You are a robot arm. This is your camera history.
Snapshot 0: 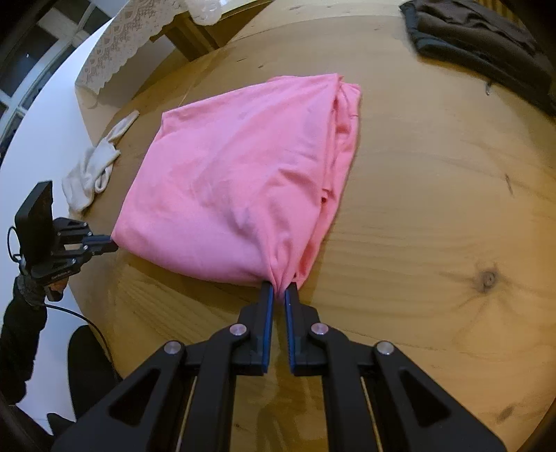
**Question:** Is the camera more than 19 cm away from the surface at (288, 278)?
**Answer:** nope

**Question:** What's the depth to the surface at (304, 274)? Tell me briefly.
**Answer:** Around 12.2 cm.

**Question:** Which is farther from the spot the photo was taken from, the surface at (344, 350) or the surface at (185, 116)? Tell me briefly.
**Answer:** Looks like the surface at (185, 116).

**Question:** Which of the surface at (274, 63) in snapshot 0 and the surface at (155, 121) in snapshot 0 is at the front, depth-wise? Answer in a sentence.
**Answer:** It's the surface at (274, 63) in snapshot 0.

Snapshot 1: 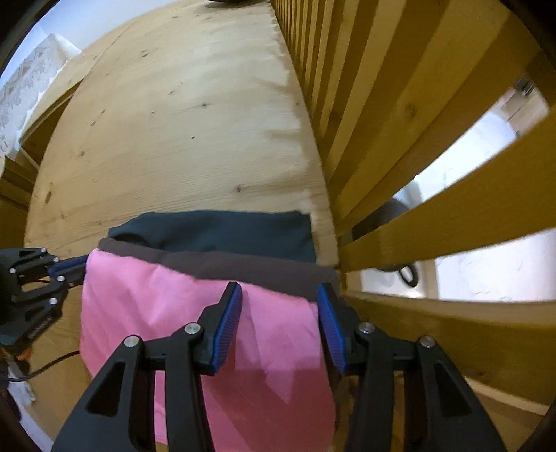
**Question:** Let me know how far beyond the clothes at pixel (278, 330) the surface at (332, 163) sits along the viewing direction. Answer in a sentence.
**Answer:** It's 9.2 cm deeper.

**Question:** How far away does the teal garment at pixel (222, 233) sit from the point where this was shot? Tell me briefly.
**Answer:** About 17.2 cm from the camera.

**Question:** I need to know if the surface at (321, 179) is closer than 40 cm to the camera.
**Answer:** yep

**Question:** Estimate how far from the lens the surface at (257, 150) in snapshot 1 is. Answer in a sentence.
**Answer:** That's 23.3 cm.

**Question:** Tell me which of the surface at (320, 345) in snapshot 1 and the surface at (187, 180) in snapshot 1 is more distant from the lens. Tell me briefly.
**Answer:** The surface at (187, 180) in snapshot 1, by depth.

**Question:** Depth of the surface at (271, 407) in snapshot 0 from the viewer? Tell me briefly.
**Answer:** Somewhere near 10.6 cm.

